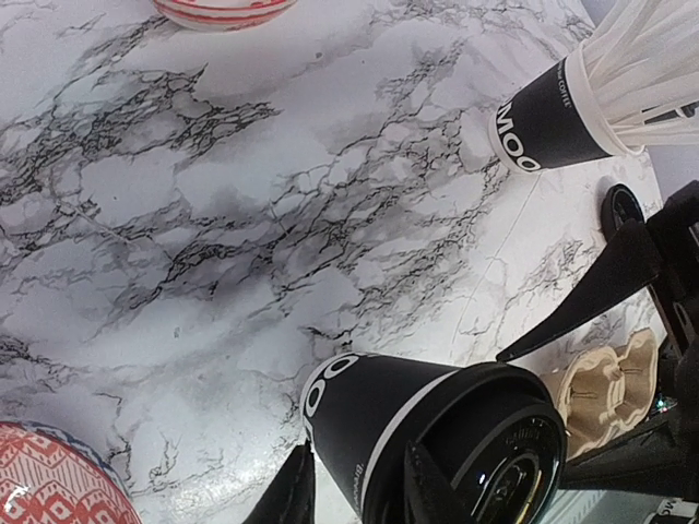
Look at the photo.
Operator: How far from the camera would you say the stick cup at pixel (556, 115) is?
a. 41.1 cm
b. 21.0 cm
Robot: b
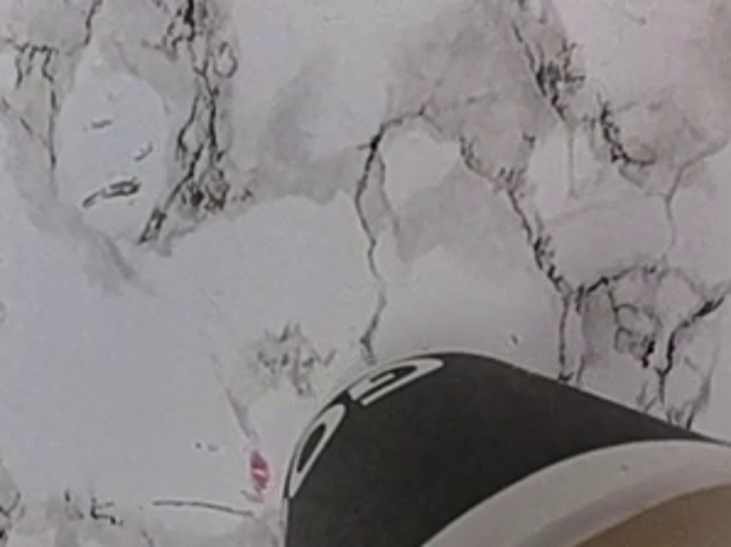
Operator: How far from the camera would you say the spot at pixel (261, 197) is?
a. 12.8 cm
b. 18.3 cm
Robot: b
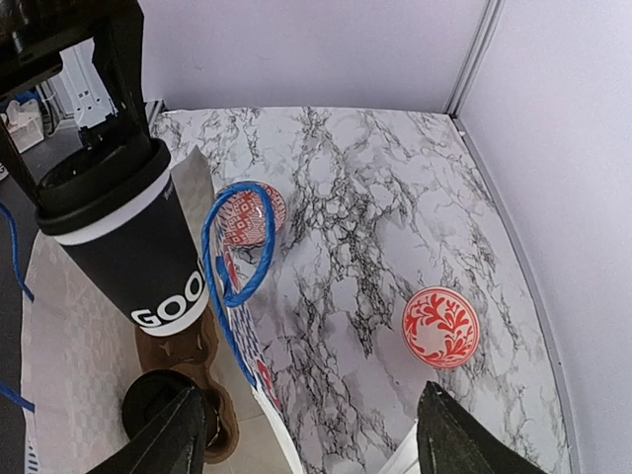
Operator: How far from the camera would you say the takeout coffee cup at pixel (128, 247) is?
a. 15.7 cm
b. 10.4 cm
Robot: a
